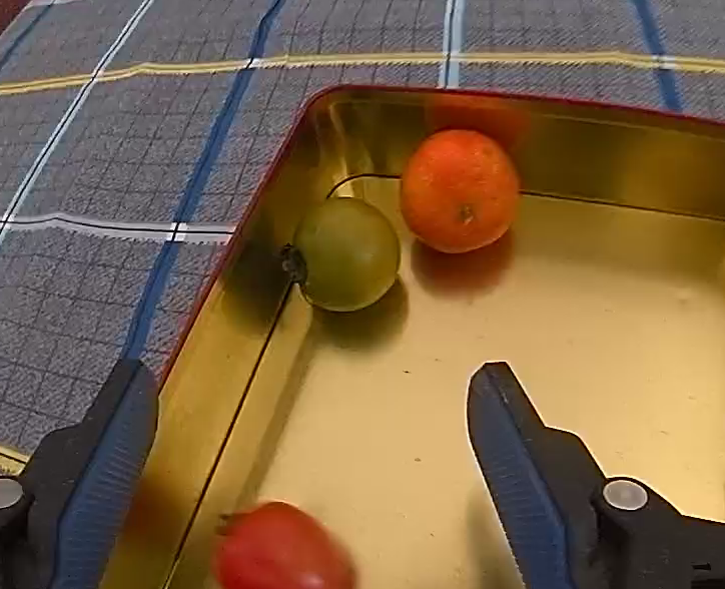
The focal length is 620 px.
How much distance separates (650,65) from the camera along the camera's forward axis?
9.91 inches

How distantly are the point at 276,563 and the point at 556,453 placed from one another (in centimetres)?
8.8

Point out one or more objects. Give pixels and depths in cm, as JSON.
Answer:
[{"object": "green tomato", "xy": [349, 254], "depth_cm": 18.6}, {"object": "blurred red tomato", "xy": [284, 560], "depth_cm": 14.5}]

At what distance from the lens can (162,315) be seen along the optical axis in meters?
0.224

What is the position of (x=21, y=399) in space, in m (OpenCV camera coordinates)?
(-0.131, 0.045, 0.212)

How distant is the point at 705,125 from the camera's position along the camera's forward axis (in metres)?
0.166

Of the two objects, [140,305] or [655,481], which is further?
[140,305]

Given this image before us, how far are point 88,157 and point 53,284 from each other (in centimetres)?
7.6

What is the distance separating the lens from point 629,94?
244 mm

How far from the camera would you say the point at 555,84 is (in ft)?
0.834

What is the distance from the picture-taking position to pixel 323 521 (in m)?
0.175

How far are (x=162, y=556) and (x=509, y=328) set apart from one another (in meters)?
0.129

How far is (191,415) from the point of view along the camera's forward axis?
6.65 inches

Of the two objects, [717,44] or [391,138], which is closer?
[391,138]

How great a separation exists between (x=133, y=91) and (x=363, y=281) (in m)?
0.196

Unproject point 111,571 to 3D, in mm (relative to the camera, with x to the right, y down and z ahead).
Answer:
(-63, 75, 141)

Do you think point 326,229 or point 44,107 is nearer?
point 326,229

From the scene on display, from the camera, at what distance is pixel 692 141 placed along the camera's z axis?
174 millimetres
